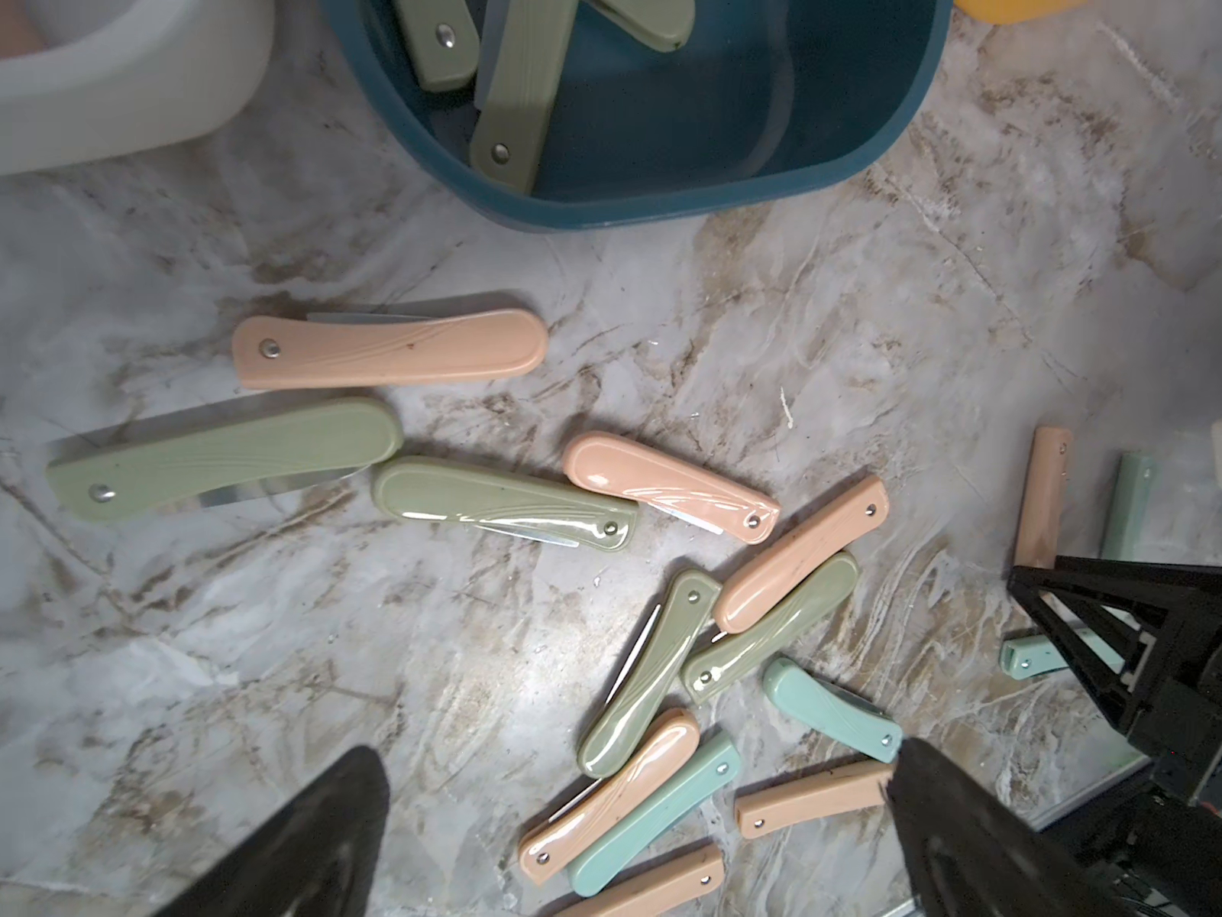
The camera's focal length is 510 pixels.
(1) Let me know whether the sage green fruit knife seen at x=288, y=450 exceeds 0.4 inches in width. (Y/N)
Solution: Y
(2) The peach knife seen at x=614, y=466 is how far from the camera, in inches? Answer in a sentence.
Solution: The depth is 8 inches.
